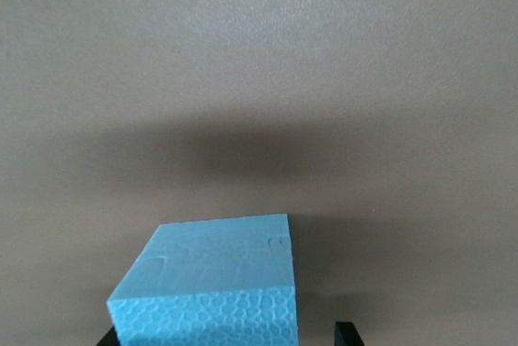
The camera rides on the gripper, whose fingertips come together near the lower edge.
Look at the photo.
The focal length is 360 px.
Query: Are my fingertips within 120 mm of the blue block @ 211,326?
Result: Yes.
